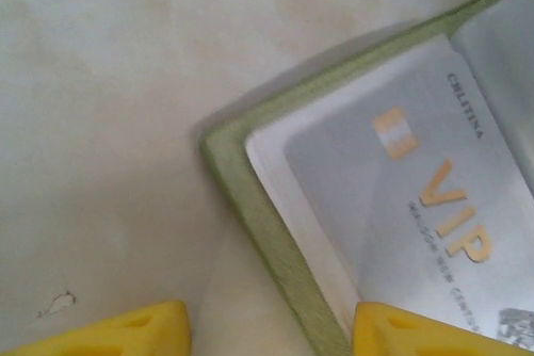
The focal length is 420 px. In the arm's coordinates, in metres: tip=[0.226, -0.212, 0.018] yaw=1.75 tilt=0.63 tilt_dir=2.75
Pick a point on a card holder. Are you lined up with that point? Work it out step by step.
Card holder: pixel (253, 196)
Going straight down, the gripper lands at: (258, 313)
Gap right in the image ~ -0.003 m
Gap up in the image ~ 0.028 m
Image right, in the arm's axes = (cos(yaw), sin(yaw)) = (cos(1.75), sin(1.75)) = (-0.178, 0.984)
Image up, in the arm's axes = (-sin(yaw), cos(yaw)) = (-0.984, -0.178)
Move = gap right * image right + gap up * image up = -0.003 * (-0.178, 0.984) + 0.028 * (-0.984, -0.178) = (-0.027, -0.008) m
Target = tip + move = (0.226, -0.212) + (-0.027, -0.008) = (0.199, -0.220) m
Distance to move = sqrt((-0.027)**2 + (-0.008)**2) = 0.028 m
Lined up (within 0.02 m)? 0.028 >= 0.02, so no
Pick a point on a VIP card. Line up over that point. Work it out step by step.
VIP card: pixel (442, 229)
Going straight down, the gripper lands at: (258, 313)
Gap right in the image ~ 0.045 m
Gap up in the image ~ 0.020 m
Image right, in the arm's axes = (cos(yaw), sin(yaw)) = (cos(1.75), sin(1.75)) = (-0.178, 0.984)
Image up, in the arm's axes = (-sin(yaw), cos(yaw)) = (-0.984, -0.178)
Move = gap right * image right + gap up * image up = 0.045 * (-0.178, 0.984) + 0.020 * (-0.984, -0.178) = (-0.028, 0.041) m
Target = tip + move = (0.226, -0.212) + (-0.028, 0.041) = (0.198, -0.171) m
Distance to move = sqrt((-0.028)**2 + 0.041**2) = 0.050 m
Lined up to begin with (within 0.02 m)? 0.050 >= 0.02, so no
